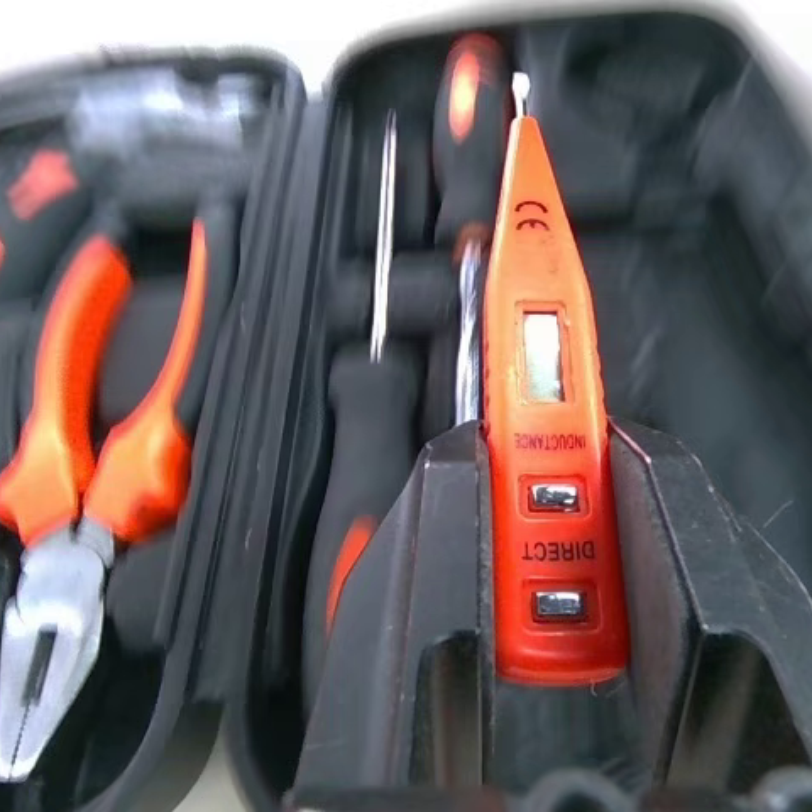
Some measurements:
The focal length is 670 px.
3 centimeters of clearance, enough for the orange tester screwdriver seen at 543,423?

Yes

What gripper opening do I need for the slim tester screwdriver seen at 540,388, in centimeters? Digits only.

1.6

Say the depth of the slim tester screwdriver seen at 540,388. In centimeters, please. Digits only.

9.2

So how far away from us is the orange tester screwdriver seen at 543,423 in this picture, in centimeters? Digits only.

8.9

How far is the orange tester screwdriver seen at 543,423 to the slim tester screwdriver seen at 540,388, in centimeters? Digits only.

0.6

